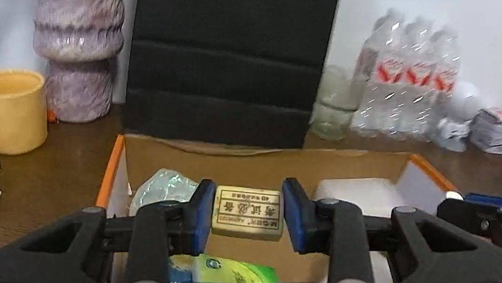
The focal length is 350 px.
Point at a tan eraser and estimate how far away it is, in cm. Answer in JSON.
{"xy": [247, 212], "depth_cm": 13.2}
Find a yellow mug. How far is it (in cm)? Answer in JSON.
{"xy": [10, 112], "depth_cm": 33.0}
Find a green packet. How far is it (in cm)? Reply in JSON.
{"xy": [233, 273], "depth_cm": 22.4}
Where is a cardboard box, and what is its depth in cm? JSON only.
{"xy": [111, 167], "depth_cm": 25.9}
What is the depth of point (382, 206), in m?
0.330
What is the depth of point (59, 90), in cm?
43.1
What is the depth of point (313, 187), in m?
0.370
